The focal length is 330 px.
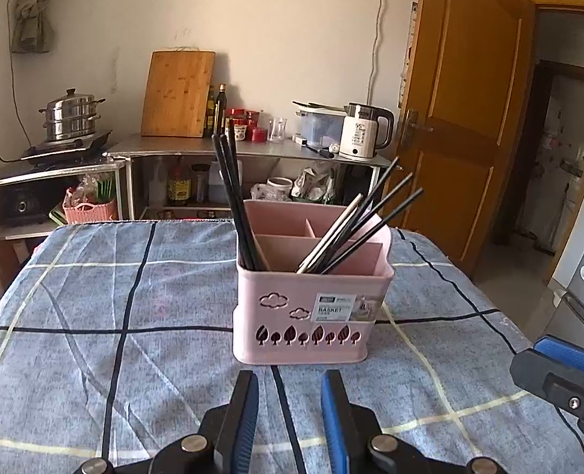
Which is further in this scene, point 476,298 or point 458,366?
point 476,298

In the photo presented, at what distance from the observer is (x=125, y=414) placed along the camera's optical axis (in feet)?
0.773

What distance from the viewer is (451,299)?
48.1cm

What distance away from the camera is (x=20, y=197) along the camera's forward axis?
1134mm

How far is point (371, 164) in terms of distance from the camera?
4.374 ft

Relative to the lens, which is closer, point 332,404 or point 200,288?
point 332,404

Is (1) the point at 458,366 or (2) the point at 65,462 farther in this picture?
(1) the point at 458,366

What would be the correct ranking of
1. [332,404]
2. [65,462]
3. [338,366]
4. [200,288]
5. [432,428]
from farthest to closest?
[200,288] → [338,366] → [432,428] → [65,462] → [332,404]

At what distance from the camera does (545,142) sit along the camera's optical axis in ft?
8.717

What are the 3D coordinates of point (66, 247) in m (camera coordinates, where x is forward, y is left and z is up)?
(0.485, 0.393, -0.001)

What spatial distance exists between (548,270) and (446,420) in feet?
9.933

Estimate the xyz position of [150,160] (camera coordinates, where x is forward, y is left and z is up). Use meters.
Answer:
(1.444, 0.658, 0.381)

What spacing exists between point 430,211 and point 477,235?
0.427 metres

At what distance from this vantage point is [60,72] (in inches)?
48.91

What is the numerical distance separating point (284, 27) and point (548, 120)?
2.893 meters

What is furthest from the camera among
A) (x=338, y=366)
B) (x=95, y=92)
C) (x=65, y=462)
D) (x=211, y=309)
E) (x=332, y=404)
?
(x=95, y=92)

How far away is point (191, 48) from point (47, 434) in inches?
65.47

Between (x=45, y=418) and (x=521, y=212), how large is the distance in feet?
12.489

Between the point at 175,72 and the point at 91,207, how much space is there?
0.752 m

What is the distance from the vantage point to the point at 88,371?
269 millimetres

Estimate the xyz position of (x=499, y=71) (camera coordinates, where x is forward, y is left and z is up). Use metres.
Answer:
(1.356, -1.080, 0.940)

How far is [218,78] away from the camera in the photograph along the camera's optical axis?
1497 millimetres

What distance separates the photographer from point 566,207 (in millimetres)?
2905
